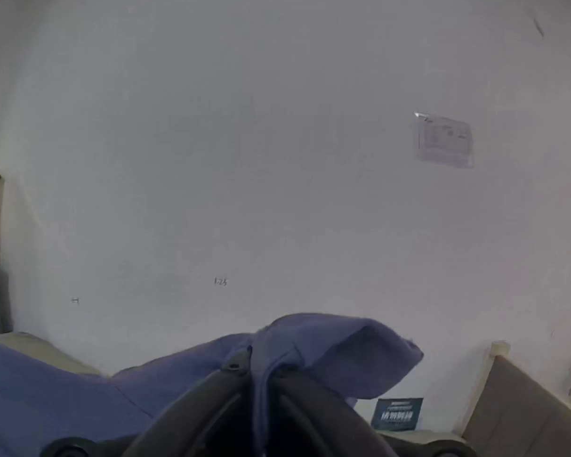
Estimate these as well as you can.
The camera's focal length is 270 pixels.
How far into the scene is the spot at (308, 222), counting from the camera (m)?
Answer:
0.775 m from the camera.
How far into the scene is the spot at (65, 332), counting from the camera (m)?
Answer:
0.835 m from the camera.
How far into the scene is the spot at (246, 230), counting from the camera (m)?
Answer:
0.787 m from the camera.
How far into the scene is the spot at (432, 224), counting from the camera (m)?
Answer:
0.746 m from the camera.
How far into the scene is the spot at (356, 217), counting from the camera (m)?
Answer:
0.766 m from the camera.
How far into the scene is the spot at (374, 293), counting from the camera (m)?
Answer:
0.757 m from the camera.
